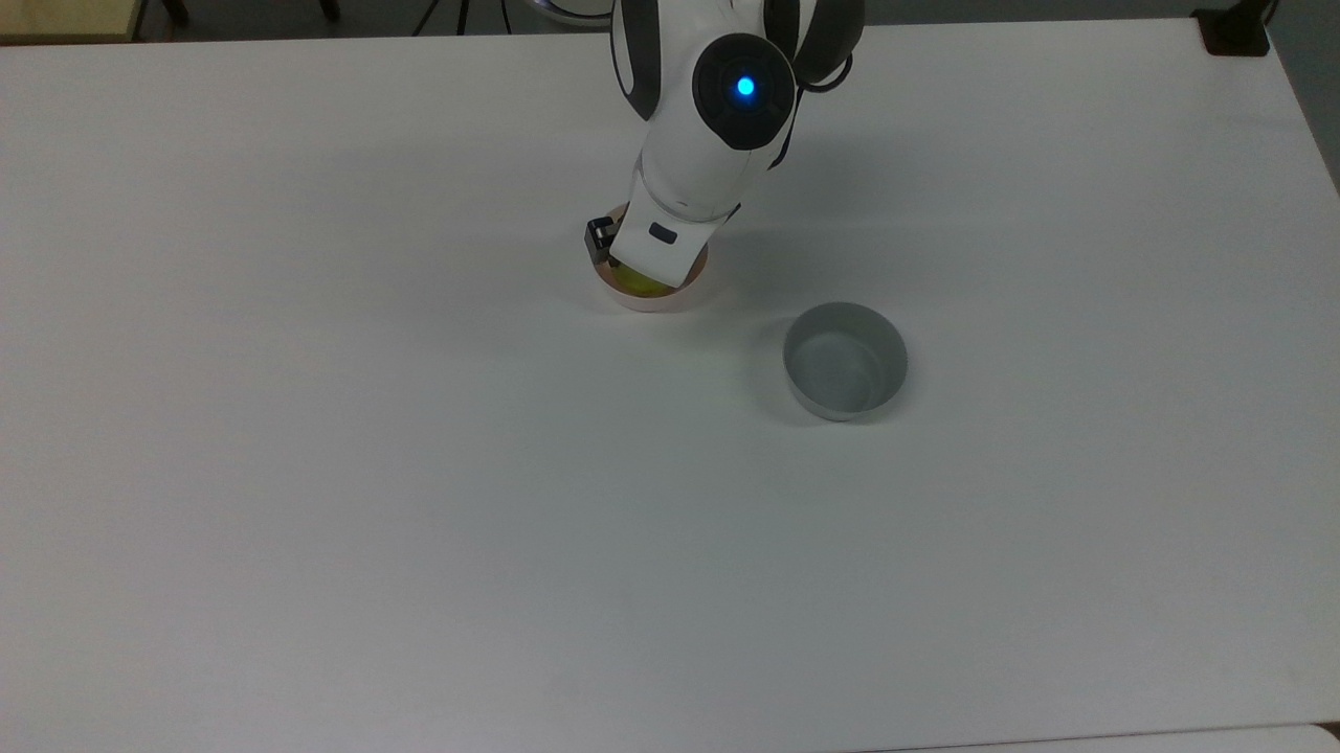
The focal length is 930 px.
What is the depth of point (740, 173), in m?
0.621
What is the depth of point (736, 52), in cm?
58.6
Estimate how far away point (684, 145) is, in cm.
61.0
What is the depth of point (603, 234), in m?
0.816
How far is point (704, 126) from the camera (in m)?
0.588
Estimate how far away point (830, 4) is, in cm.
64.7
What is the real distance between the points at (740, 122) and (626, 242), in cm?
15.9
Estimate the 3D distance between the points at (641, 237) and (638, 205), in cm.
2.5
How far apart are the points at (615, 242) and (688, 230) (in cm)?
5.7
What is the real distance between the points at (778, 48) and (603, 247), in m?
0.240
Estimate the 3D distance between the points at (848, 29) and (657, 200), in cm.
18.1
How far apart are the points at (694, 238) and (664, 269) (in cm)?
3.3
